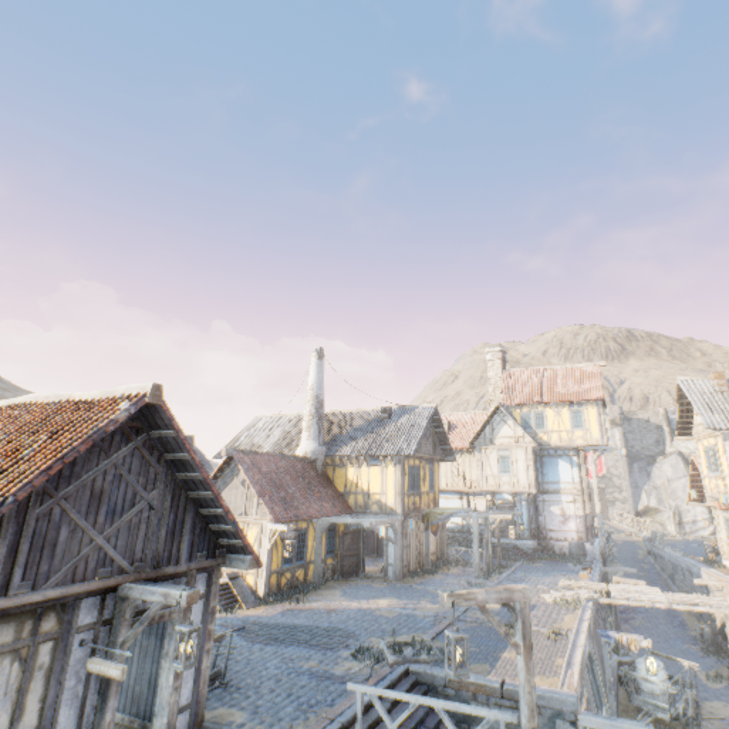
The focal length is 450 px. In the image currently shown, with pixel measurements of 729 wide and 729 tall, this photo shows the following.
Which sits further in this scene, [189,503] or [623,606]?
[623,606]

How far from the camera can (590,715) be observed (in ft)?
34.1

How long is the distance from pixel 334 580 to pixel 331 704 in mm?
12886

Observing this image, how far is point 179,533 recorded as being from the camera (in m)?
8.83

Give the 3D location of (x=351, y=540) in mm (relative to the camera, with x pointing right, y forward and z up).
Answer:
(-535, 24061, -8921)

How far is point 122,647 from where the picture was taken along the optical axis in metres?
7.68

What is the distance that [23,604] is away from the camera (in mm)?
6621

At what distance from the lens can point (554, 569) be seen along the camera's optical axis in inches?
1014

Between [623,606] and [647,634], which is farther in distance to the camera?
[623,606]

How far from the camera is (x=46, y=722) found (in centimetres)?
706

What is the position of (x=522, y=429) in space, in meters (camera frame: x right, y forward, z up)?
(10.93, 30.93, -4.48)

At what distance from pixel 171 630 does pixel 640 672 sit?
52.8 feet

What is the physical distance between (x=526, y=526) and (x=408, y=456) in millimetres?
11430

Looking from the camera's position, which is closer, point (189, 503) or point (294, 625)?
point (189, 503)

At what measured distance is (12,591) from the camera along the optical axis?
6529mm

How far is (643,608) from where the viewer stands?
28054 millimetres

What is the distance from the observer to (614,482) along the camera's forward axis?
59.0 metres

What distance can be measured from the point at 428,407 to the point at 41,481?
22.3 m

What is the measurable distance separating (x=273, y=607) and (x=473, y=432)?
21177 millimetres

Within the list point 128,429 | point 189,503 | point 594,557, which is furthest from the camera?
point 594,557

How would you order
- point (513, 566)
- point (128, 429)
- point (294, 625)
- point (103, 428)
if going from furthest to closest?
1. point (513, 566)
2. point (294, 625)
3. point (128, 429)
4. point (103, 428)

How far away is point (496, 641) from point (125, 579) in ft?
37.4

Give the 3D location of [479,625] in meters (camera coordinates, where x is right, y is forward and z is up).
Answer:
(3.97, 15.89, -8.82)
